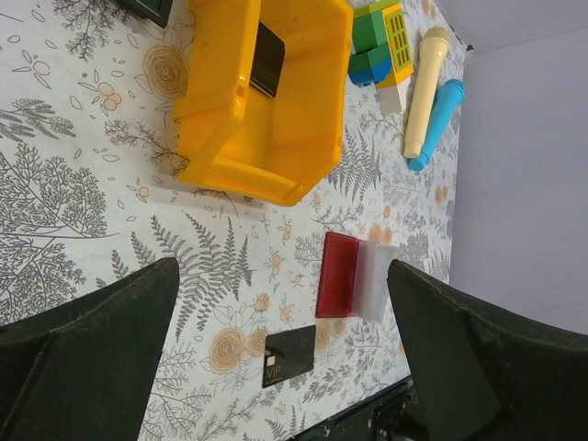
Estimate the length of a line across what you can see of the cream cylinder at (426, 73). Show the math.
Real span ≈ 23.4 cm
Edges: (405, 156), (439, 26)
Span in the image = √((439 - 405)² + (156 - 26)²) = 134 px
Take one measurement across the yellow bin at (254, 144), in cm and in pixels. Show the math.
Real span ≈ 12.9 cm
Edges: (187, 91), (343, 105)
Span in the image = √((343 - 187)² + (105 - 91)²) = 157 px
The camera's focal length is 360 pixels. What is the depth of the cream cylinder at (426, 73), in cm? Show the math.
Distance from the camera = focal length · real span / span in the image = 360 · 23.4 / 134 = 62.9 cm
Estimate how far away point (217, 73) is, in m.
0.246
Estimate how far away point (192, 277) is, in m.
0.295
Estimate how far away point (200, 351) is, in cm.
30.4
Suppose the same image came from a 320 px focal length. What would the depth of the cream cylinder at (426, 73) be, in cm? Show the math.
Distance from the camera = focal length · real span / span in the image = 320 · 23.4 / 134 = 55.9 cm
